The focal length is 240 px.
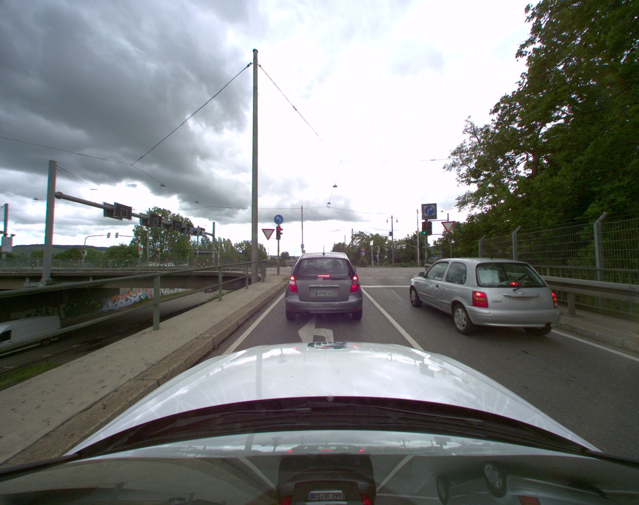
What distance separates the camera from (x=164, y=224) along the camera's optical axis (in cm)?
2895

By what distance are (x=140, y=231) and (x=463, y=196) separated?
84.9 metres

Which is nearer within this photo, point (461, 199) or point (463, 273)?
point (463, 273)

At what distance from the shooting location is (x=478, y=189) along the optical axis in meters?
17.1

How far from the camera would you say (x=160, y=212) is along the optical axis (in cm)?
7638

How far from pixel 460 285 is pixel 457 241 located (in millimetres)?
12347

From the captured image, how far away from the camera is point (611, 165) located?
7884mm

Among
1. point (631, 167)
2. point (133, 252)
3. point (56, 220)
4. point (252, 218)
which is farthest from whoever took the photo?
point (133, 252)

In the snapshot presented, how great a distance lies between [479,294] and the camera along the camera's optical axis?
3.96 meters

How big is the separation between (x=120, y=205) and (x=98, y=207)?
68.3 inches

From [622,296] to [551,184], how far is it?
25.4 ft

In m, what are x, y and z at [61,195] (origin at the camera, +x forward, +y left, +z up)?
(17.29, 19.01, 3.96)

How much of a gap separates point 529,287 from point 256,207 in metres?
10.8

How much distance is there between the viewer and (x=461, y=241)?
1724 cm

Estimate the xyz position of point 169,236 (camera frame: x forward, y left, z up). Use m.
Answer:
(74.63, 48.19, 4.38)

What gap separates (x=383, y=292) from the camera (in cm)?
937

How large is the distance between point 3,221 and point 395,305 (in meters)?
62.6

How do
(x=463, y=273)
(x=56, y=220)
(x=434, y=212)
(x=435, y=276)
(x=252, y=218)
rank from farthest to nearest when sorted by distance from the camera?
1. (x=56, y=220)
2. (x=434, y=212)
3. (x=252, y=218)
4. (x=435, y=276)
5. (x=463, y=273)

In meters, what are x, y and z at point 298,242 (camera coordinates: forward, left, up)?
(43.93, 4.66, 1.62)

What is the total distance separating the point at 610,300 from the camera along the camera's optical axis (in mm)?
5043

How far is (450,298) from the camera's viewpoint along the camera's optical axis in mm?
4830

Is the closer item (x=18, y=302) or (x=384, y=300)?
(x=384, y=300)

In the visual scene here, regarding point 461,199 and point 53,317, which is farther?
point 53,317
